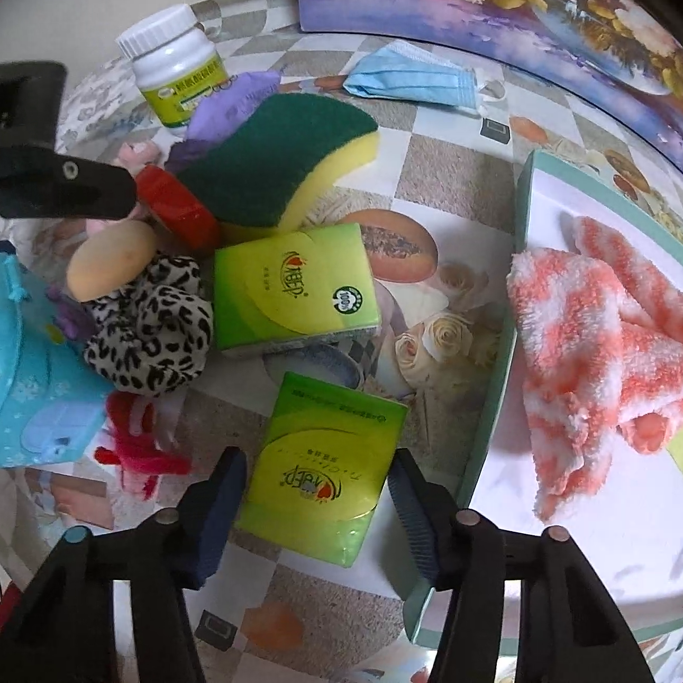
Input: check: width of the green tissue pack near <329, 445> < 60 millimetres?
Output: Yes.
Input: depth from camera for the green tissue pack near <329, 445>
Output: By my estimate, the green tissue pack near <329, 445> is 108 millimetres from the camera.
